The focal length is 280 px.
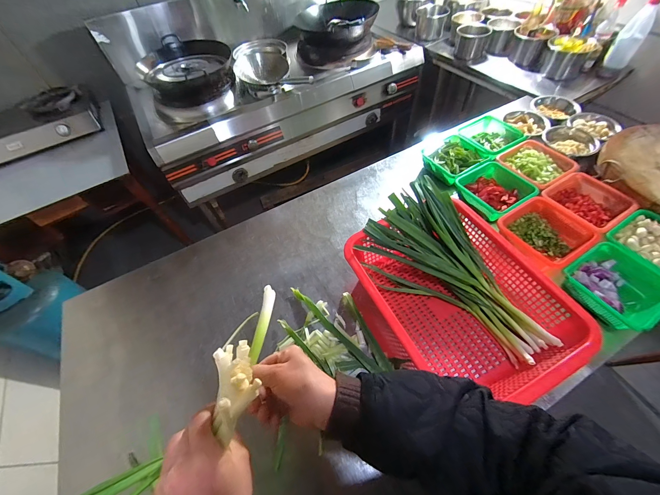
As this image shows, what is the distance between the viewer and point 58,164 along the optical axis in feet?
4.118

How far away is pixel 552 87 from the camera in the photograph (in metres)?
1.212

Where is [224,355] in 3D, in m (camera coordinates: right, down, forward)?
(-0.107, 0.110, 0.284)

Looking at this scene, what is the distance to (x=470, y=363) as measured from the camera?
0.594 m

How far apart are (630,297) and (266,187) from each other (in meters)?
1.637

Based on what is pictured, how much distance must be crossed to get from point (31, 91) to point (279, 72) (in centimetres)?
122.3

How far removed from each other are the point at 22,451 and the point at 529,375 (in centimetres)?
163.9

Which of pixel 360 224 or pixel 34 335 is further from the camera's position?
pixel 34 335

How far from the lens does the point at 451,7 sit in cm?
149.3

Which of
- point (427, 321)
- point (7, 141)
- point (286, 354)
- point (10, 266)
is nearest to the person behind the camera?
point (286, 354)

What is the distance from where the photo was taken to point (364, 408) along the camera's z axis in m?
0.284

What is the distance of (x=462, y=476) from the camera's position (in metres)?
0.268

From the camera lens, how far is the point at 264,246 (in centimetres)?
81.3

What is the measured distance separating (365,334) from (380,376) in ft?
1.078

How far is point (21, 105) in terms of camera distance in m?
1.353

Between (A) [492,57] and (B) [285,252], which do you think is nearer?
(B) [285,252]

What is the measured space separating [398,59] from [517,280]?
1348 mm

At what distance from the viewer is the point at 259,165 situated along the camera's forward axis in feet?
4.904

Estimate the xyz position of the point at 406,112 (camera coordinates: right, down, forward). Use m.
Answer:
(0.493, -0.872, 1.807)

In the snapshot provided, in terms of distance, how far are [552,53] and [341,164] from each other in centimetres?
112.0

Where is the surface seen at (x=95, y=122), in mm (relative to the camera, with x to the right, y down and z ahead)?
(-1133, -603, 1349)

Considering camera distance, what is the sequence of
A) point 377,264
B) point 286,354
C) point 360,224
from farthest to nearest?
1. point 360,224
2. point 377,264
3. point 286,354
